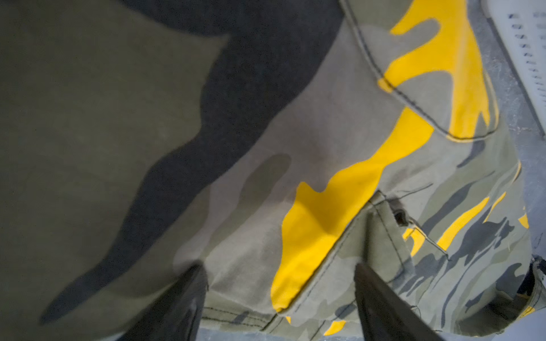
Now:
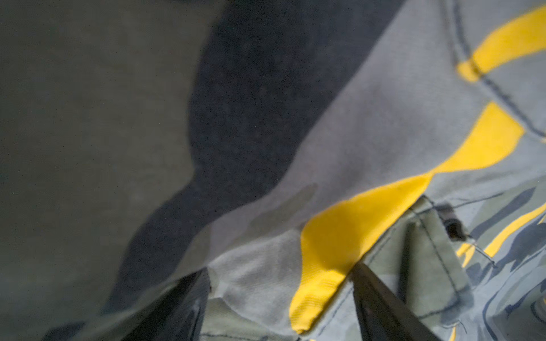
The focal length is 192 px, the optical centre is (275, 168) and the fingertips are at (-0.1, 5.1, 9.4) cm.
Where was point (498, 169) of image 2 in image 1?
[422, 162]
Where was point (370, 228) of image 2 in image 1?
[339, 216]
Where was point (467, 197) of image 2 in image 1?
[409, 189]
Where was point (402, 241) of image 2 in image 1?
[363, 228]
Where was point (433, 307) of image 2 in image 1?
[386, 278]
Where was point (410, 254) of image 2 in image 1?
[369, 238]
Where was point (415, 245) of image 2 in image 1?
[372, 231]
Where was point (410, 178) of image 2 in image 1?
[359, 163]
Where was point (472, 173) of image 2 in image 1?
[407, 167]
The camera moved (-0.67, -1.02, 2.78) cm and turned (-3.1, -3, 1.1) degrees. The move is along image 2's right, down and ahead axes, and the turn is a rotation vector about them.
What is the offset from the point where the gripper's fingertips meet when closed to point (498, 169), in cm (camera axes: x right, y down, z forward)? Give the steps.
Same point in image 1: (422, 162)
Lens distortion: small
Corrected for the turn = (422, 162) rotated by (3.1, 3, -1.1) degrees = (439, 148)
Parallax in x = 439 - 498 = -59 px
Pixels from centre = 439 - 275 = 164 px
Depth = (focal length * move right - pixels from centre * move ahead) / parallax = (192 * (-0.67) - 164 * 2.78) / (-59) = (-128.64 - 455.92) / (-59) = -584.56 / (-59) = 9.9 cm
Right of the camera = (x - centre x) * depth / focal length = (498 - 275) * 9.9 / 192 = 11.5 cm
Down from the camera = (y - centre y) * depth / focal length = (169 - 168) * 9.9 / 192 = 0.1 cm
Offset = (right, down, depth) - fingertips = (11.5, 0.1, 9.9) - (-0.1, 5.1, 9.4) = (11.6, -5.0, 0.5) cm
Between the fingers? no
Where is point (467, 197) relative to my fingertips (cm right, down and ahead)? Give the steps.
Same point in image 1: (409, 189)
Lens distortion: small
Corrected for the turn = (409, 189) rotated by (3.1, 3, -1.1) degrees = (424, 176)
Parallax in x = 424 - 467 = -43 px
Pixels from centre = 424 - 275 = 149 px
Depth = (focal length * move right - pixels from centre * move ahead) / parallax = (192 * (-0.67) - 149 * 2.78) / (-43) = (-128.64 - 414.22) / (-43) = -542.86 / (-43) = 12.6 cm
Right of the camera = (x - centre x) * depth / focal length = (467 - 275) * 12.6 / 192 = 12.6 cm
Down from the camera = (y - centre y) * depth / focal length = (197 - 168) * 12.6 / 192 = 1.9 cm
Offset = (right, down, depth) - fingertips = (12.6, 1.9, 12.6) - (-0.1, 5.1, 9.4) = (12.7, -3.2, 3.2) cm
Between the fingers? no
